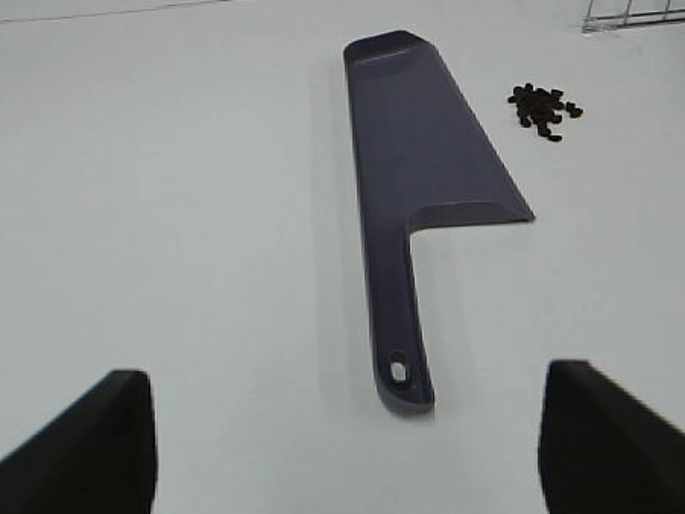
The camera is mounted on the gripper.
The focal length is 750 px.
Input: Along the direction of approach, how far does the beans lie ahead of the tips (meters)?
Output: 0.419
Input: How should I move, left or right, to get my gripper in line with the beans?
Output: right
